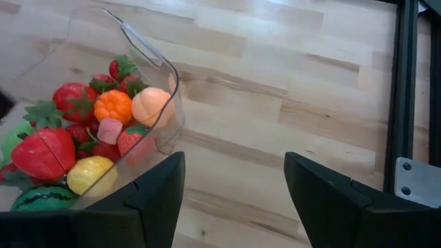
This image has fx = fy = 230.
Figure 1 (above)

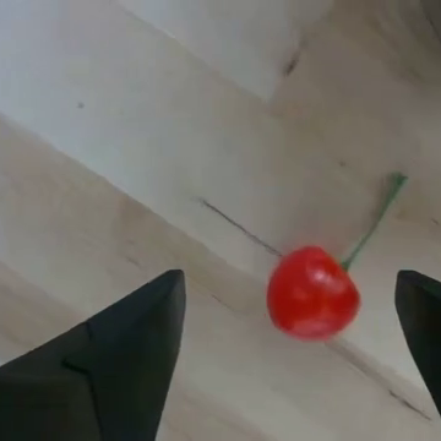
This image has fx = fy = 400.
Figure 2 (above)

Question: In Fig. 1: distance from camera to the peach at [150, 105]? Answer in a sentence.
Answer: The peach at [150, 105] sits 11.1 in from the camera.

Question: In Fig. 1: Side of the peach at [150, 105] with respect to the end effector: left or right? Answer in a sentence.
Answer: The side of the gripper that the peach at [150, 105] is on is the left.

